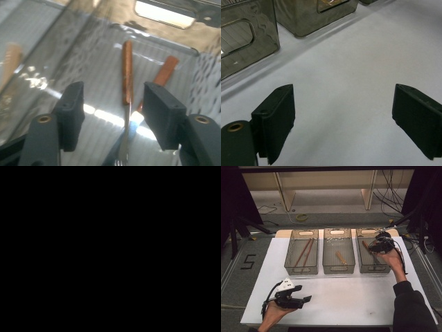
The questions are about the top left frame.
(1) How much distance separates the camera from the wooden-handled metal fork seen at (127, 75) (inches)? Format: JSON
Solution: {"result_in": 8.4}
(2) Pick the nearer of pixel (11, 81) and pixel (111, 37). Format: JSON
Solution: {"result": "pixel (11, 81)"}
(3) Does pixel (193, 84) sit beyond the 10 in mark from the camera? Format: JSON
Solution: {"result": false}
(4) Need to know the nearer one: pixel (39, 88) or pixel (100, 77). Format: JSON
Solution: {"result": "pixel (39, 88)"}
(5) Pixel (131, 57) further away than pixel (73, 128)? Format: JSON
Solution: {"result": true}
